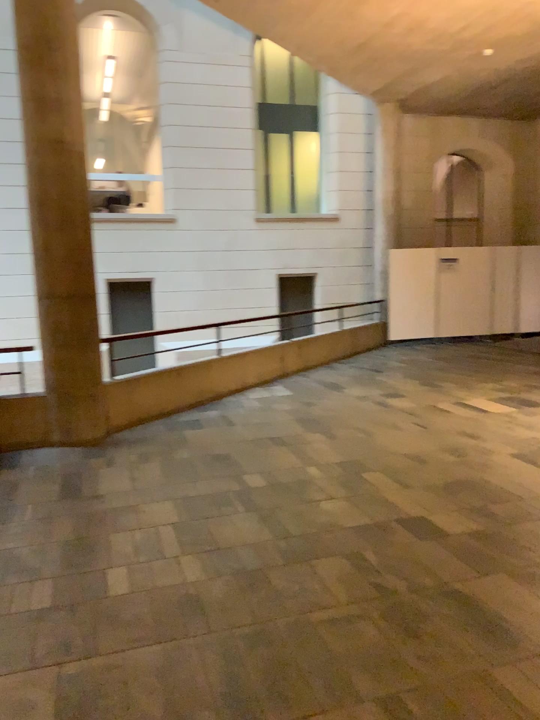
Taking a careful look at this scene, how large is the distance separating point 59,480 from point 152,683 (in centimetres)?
257

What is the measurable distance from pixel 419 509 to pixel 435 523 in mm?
221

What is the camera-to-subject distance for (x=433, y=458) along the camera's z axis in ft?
15.6

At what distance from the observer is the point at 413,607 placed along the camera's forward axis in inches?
107

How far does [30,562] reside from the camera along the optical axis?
10.6 feet

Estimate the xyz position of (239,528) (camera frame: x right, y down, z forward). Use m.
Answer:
(-0.19, 1.03, 3.57)

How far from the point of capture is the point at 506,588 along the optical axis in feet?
9.37

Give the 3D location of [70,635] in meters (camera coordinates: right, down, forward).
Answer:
(-0.87, 1.20, 2.57)

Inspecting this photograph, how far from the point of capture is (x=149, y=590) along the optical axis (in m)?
2.91

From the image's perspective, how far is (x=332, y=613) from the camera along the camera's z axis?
268 cm

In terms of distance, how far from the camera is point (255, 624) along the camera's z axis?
8.55 feet

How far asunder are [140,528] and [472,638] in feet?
6.57

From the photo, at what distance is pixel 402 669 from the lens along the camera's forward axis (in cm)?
230

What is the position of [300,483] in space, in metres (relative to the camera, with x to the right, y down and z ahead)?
(0.22, 0.91, 4.31)

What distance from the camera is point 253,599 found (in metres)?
2.81
